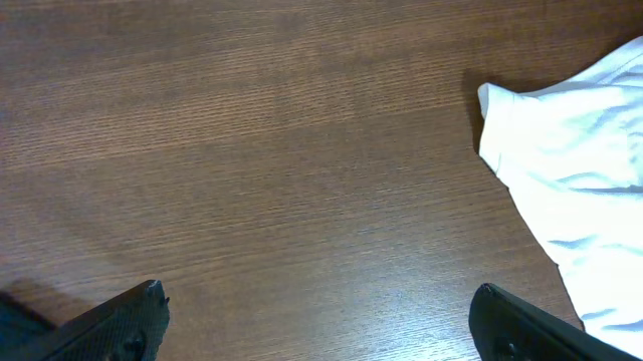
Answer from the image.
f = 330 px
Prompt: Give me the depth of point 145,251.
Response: 0.247 m.

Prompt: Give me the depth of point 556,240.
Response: 0.277 m.

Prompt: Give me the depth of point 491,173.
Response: 0.274 m.

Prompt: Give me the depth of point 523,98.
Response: 0.257 m.

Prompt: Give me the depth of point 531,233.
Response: 0.277 m.

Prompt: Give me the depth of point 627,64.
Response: 0.283 m.

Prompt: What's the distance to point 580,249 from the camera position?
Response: 0.277 m.

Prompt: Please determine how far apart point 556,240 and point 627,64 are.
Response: 0.166 m.

